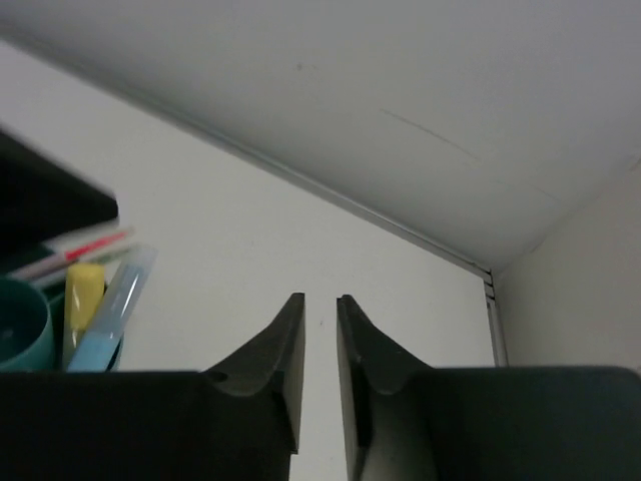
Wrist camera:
Does the TCP fall short of the yellow marker at column 83, row 289 after 0.2m along its heading? (Y/N) N
In which lateral direction, left or right, does the yellow marker at column 83, row 289 sit relative to the gripper? Answer in a sentence. Pretty sure it's left.
